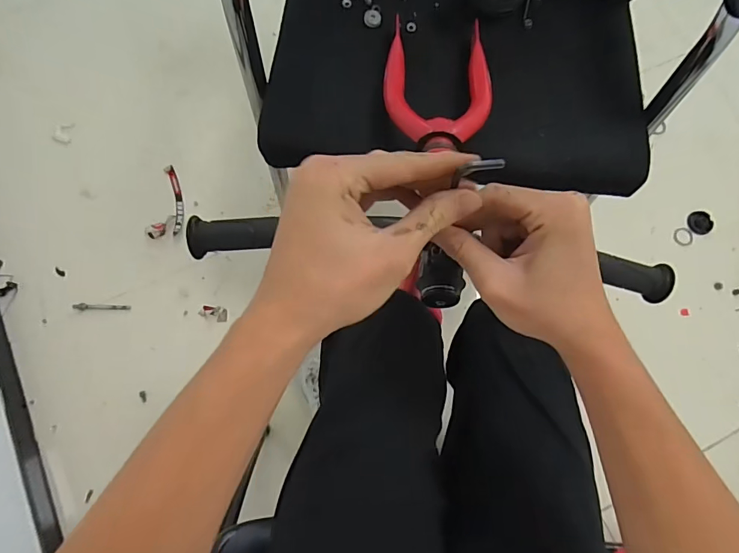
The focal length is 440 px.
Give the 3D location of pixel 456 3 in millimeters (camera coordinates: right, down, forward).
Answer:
(114, -360, 563)

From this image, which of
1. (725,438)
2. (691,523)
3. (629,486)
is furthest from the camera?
(725,438)

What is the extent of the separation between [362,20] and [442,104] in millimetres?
157

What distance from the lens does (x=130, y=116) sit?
97.2 centimetres

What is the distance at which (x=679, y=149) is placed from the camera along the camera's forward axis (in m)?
0.972

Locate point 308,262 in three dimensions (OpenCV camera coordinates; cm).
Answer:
(-3.0, -0.7, 21.4)

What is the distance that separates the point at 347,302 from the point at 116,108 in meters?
1.003

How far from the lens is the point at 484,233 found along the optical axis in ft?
0.933

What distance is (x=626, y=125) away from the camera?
519 mm

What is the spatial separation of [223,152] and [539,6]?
2.533ft

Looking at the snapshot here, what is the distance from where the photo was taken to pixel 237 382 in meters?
0.209

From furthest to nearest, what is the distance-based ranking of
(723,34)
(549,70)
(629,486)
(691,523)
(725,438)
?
1. (725,438)
2. (549,70)
3. (723,34)
4. (629,486)
5. (691,523)

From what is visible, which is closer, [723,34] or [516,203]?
[516,203]

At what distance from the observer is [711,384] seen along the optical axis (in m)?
0.898

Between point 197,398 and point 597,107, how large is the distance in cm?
54.4

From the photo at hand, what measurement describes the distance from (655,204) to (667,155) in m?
0.123

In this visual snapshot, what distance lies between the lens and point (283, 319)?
21.2cm

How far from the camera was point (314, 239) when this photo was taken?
214 mm

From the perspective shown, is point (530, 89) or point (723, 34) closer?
point (723, 34)

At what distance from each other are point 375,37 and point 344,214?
1.419ft

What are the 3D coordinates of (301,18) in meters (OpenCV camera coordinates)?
(-0.088, -0.336, 0.564)

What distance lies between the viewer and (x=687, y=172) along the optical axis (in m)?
0.977

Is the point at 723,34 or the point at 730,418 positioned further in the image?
the point at 730,418
